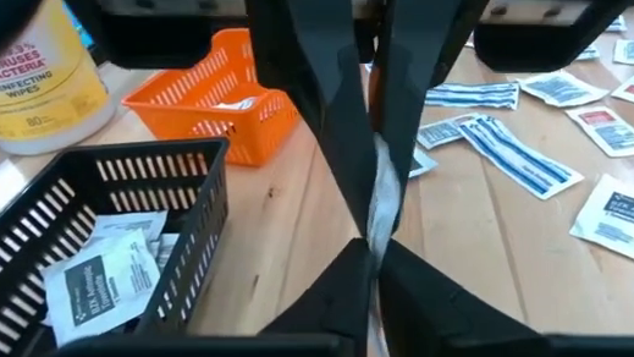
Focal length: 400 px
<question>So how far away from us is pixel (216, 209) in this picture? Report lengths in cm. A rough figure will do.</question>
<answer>About 23cm.</answer>
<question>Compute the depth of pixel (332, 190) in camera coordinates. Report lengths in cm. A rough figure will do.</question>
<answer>I'd estimate 27cm.</answer>
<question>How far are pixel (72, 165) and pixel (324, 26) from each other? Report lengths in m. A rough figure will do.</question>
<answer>Just about 0.21m.</answer>
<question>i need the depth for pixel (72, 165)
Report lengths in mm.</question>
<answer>I'd estimate 254mm.</answer>
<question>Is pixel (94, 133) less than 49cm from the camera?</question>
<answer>yes</answer>
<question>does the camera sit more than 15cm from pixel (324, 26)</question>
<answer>no</answer>
